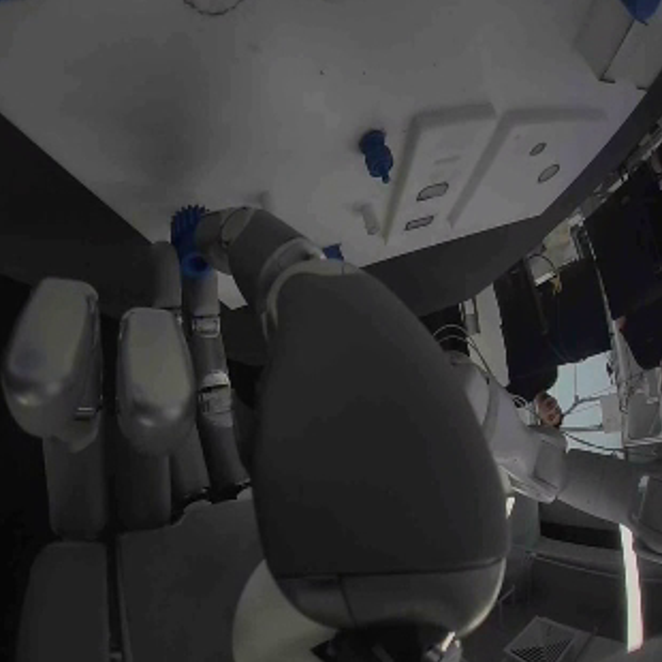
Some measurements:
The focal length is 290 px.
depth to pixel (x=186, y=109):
9 centimeters
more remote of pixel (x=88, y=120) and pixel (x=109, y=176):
Pixel (x=109, y=176)
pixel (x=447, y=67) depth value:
11 centimeters
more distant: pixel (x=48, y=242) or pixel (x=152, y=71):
Pixel (x=48, y=242)
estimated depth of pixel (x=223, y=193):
14 centimeters
